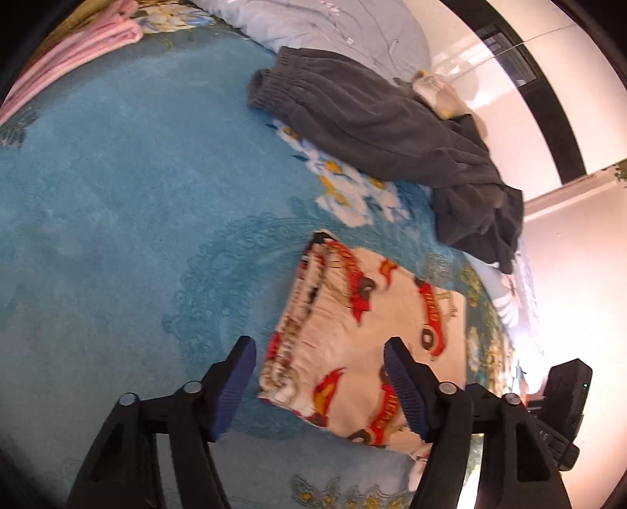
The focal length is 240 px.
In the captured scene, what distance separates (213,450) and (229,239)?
0.133 metres

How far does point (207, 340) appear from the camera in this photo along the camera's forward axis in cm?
12.3

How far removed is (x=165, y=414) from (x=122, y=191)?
0.127 metres

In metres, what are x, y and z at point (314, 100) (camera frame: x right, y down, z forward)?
(-0.003, -0.155, 0.174)

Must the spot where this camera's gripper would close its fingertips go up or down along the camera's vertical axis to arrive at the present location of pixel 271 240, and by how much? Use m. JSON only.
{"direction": "up", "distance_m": 0.058}

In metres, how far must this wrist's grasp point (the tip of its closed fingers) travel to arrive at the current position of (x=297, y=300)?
0.027

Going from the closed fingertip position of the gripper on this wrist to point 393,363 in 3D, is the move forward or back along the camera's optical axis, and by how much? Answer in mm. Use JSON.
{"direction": "back", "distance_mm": 34}

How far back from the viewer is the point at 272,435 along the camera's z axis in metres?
0.131

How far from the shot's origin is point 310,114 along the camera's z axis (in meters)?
0.182

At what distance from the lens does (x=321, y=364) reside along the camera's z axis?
13.7 centimetres

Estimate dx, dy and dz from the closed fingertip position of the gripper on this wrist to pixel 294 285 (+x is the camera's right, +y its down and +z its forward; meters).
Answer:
(-0.015, -0.028, 0.031)

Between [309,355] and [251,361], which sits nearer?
[251,361]

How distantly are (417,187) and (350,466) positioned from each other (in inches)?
13.13

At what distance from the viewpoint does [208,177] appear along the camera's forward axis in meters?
0.140

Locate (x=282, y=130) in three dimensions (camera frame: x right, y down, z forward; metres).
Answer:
(-0.031, -0.127, 0.183)

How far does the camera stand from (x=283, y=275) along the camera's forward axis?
0.520 feet

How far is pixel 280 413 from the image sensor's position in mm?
137

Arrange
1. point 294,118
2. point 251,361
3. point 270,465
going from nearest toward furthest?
point 251,361 < point 270,465 < point 294,118

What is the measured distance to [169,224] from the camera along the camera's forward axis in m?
0.122

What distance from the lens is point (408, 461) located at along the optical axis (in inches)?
7.83

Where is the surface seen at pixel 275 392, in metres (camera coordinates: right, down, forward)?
(-0.023, 0.065, 0.121)

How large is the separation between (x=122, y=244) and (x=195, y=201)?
0.054 meters

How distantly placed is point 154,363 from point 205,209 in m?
0.097

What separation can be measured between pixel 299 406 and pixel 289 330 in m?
0.046

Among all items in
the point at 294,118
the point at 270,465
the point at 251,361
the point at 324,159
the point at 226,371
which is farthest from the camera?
the point at 324,159

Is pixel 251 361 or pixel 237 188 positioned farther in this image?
pixel 237 188

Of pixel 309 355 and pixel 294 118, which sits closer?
pixel 309 355
